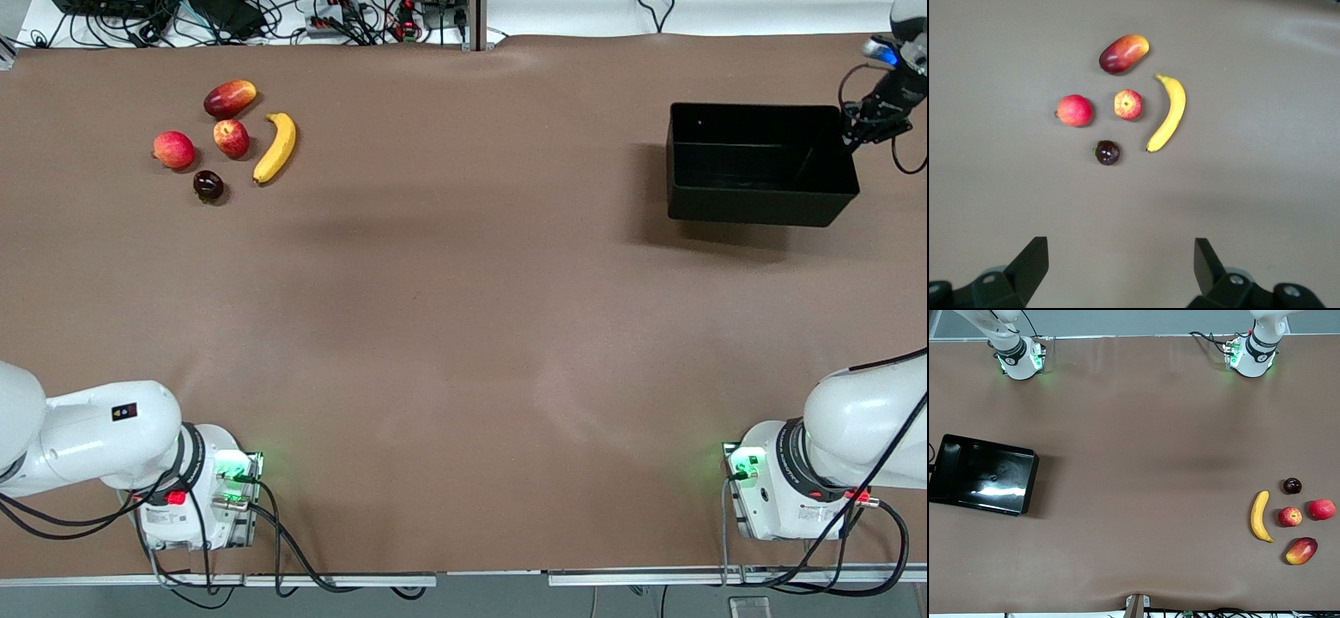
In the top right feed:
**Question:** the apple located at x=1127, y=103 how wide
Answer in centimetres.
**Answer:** 6.4

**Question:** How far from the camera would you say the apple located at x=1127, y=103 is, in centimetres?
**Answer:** 56.2

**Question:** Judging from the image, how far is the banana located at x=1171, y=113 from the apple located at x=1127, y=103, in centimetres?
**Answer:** 10.7

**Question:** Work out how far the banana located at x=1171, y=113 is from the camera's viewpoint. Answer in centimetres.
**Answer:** 58.7

